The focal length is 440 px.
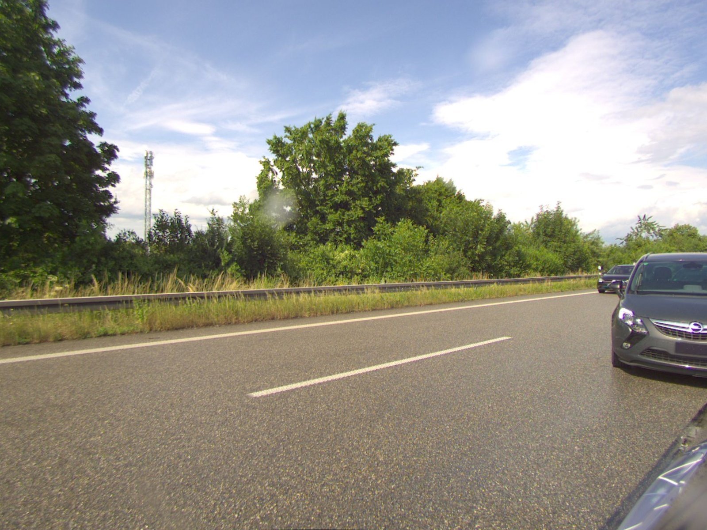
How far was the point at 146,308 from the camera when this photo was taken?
9268 mm

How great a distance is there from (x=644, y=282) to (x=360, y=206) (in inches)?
647

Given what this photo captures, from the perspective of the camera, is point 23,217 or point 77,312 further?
point 23,217

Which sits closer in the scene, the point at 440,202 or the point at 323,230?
the point at 323,230

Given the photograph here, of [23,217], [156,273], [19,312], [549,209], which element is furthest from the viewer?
[549,209]

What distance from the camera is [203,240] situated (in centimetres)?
1513

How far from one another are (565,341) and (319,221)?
58.3 ft

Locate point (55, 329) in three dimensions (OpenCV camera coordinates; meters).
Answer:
(-5.67, 1.18, 7.95)

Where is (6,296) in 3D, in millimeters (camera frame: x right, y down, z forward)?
(-7541, 659, 9010)

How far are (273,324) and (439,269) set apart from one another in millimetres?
12204

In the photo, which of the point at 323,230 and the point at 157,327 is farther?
the point at 323,230

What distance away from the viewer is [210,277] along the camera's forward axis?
45.5 ft

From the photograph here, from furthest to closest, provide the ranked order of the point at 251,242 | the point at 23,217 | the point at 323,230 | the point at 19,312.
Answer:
1. the point at 323,230
2. the point at 251,242
3. the point at 23,217
4. the point at 19,312

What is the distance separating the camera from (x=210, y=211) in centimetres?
1630

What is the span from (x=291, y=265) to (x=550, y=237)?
24.8 meters

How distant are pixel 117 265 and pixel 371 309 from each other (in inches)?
295

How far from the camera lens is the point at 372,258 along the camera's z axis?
20.1 meters

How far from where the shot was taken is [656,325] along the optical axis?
5.76 meters

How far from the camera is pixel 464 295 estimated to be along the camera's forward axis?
17781mm

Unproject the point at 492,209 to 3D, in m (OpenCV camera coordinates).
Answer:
(8.22, -3.21, 26.86)

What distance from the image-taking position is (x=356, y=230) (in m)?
24.2

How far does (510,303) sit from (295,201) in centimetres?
1426

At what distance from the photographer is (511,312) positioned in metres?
13.0
